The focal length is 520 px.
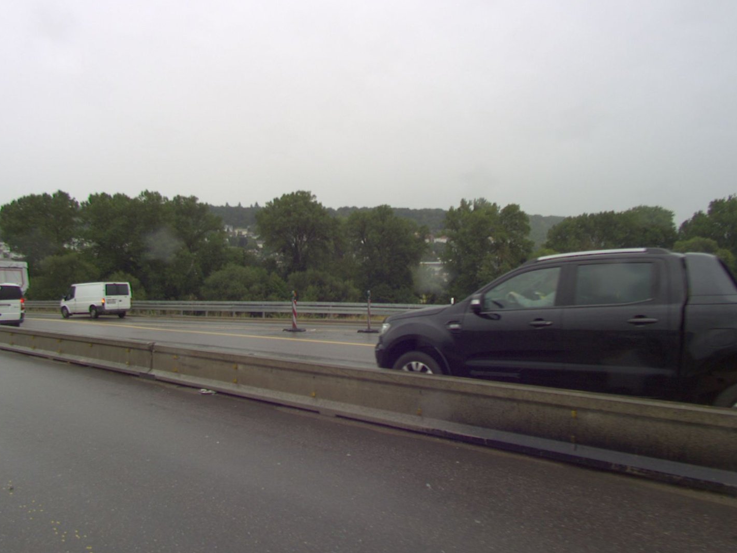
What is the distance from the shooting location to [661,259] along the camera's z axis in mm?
4900

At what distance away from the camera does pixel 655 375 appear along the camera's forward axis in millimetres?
4726

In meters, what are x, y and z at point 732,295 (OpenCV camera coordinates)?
(2.89, 0.15, 4.34)

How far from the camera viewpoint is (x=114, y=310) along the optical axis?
27.5m

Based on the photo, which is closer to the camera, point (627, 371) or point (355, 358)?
point (627, 371)

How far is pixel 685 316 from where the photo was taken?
15.2 ft

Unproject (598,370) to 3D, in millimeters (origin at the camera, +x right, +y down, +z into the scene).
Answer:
(2128, 855, 4957)

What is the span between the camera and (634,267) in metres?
5.05

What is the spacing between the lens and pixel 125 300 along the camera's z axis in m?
28.1

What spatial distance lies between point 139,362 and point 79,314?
77.9 feet

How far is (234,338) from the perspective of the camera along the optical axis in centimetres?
1715

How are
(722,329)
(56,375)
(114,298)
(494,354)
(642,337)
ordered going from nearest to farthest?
(722,329), (642,337), (494,354), (56,375), (114,298)

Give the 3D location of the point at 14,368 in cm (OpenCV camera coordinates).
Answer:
(-722, 182, 999)

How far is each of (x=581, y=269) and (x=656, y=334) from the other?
85cm

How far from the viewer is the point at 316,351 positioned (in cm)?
1288

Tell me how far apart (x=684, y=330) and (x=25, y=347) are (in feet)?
43.3

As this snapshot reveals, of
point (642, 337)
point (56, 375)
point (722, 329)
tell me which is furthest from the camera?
point (56, 375)

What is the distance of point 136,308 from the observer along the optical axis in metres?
28.6

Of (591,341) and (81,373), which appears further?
(81,373)

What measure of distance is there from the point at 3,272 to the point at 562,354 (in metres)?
30.9

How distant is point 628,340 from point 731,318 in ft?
2.54

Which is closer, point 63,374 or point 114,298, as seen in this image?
point 63,374

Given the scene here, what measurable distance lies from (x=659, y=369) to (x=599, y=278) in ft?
3.03
